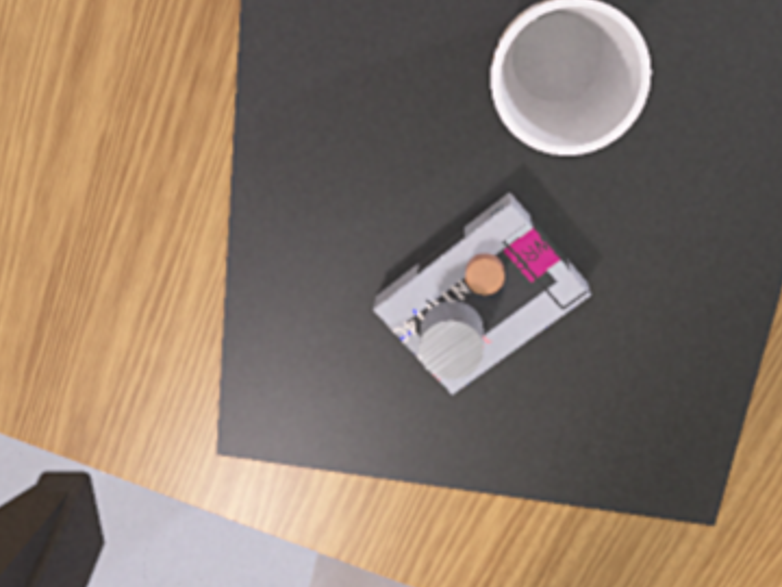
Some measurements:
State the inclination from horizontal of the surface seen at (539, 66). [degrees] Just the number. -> 0
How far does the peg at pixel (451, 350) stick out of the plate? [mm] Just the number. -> 17
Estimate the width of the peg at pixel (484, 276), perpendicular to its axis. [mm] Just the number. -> 14
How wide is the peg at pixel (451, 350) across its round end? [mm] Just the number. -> 23
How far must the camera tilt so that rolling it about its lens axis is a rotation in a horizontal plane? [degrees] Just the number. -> 24
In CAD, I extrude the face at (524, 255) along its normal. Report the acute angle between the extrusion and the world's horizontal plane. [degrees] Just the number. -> 90
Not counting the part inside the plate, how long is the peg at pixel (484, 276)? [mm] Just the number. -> 6
